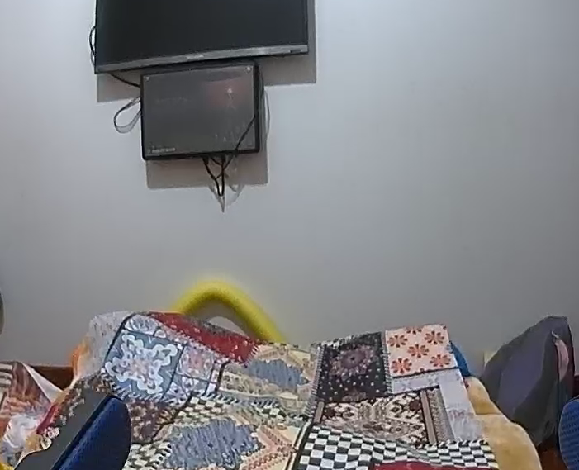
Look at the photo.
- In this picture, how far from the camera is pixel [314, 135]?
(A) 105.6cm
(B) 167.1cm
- (B)
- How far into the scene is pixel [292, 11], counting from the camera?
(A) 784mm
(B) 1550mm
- (B)
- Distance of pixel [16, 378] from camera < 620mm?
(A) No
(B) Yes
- (A)
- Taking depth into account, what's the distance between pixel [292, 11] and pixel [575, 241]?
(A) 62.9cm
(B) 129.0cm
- (B)
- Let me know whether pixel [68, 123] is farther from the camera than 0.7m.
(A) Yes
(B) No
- (A)
